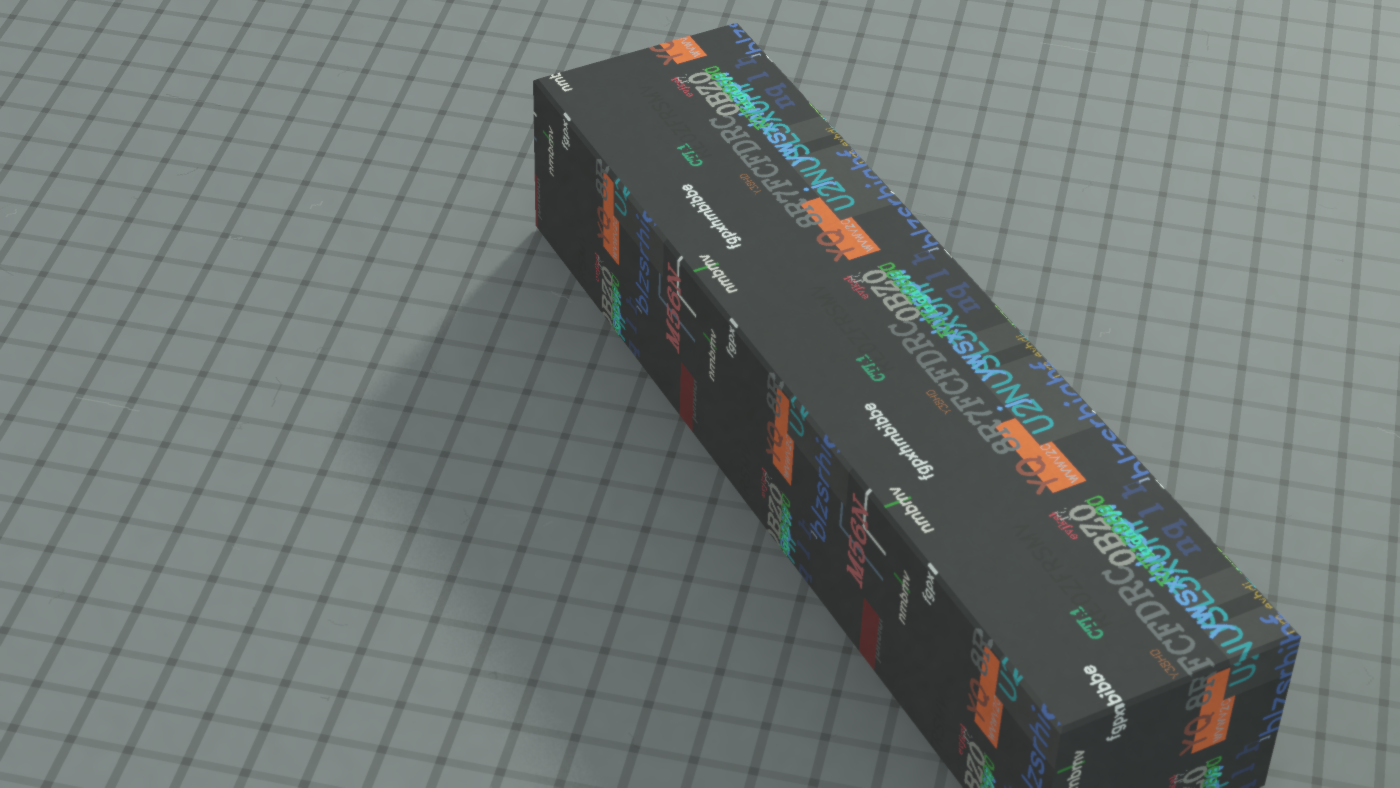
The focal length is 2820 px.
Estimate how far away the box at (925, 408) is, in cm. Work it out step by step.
Real size ≈ 6.2 cm
Edge pixels: (778, 544), (1015, 326)
Apparent size = sqrt((1015 - 778)^2 + (544 - 326)^2) = 322 px
Distance = focal length * real size / apparent size = 2820 * 6.2 / 322 = 54.3 cm
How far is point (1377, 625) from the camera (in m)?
0.535
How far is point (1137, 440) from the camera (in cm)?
57.2
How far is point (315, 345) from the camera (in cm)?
58.7
